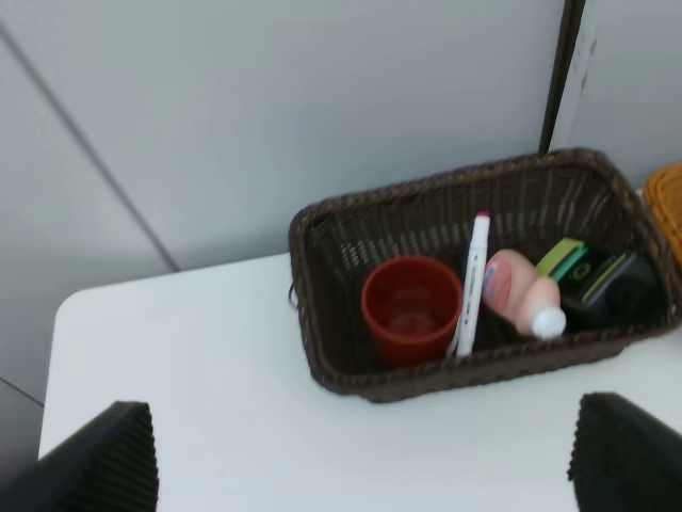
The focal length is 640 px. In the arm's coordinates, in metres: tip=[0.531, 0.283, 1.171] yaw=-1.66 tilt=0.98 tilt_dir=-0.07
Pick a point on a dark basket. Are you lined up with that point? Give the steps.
Dark basket: pixel (469, 374)
Going straight down, the gripper lands: below the picture
Gap right in the picture ≈ 0.082 m
Gap up in the picture ≈ 0.152 m
Picture right, in the arm's axes = (cos(yaw), sin(yaw)) = (cos(-1.66), sin(-1.66)) = (-0.089, -0.996)
Picture up, in the arm's axes = (-sin(yaw), cos(yaw)) = (0.996, -0.089)
Move = gap right × picture right + gap up × picture up = 0.082 × (-0.089, -0.996) + 0.152 × (0.996, -0.089) = (0.144, -0.095) m
New position = tip + move = (0.531, 0.283) + (0.144, -0.095) = (0.675, 0.188) m
Length of the move = √(0.144² + (-0.095)²) = 0.173 m
Lined up (within 0.02 m)? 0.173 ≥ 0.02, so no
